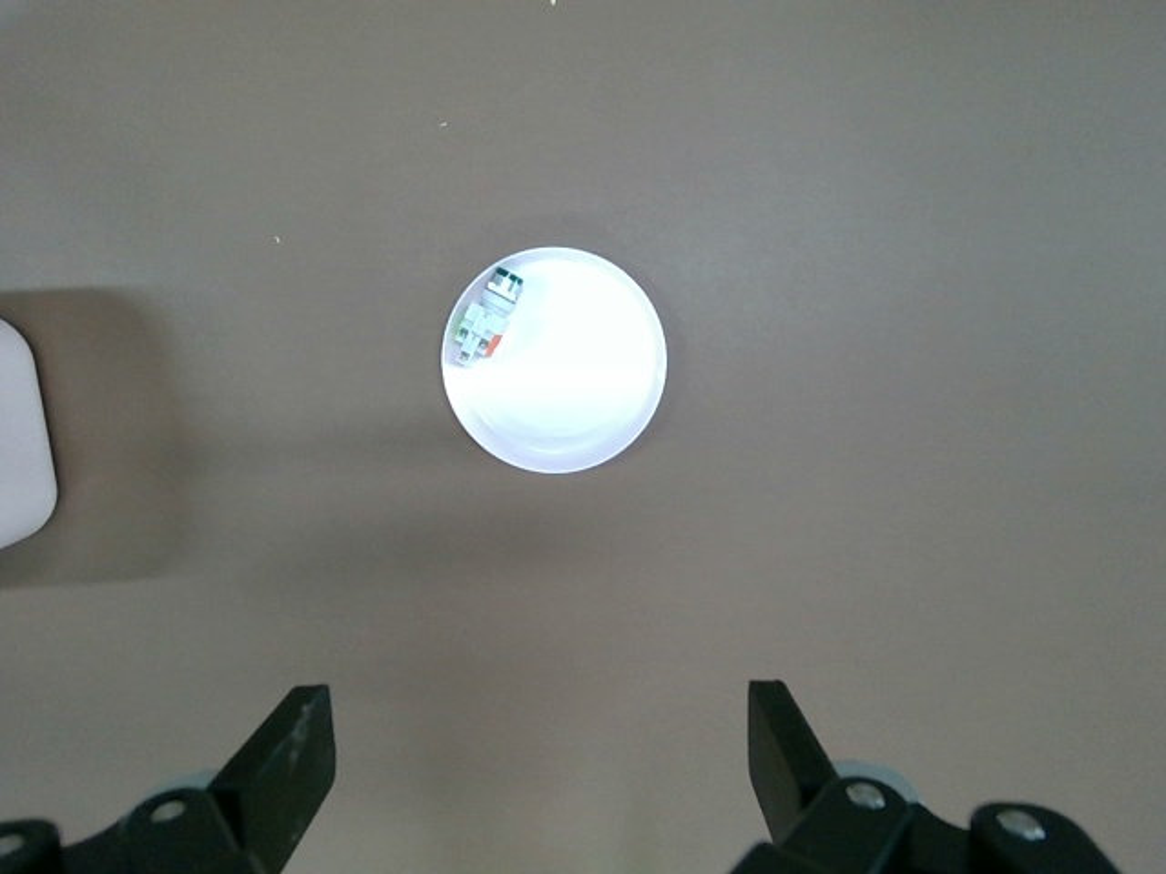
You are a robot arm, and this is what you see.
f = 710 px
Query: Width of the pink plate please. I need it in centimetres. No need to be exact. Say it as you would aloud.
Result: Nineteen centimetres
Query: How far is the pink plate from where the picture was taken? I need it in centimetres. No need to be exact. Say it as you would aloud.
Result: Sixty centimetres
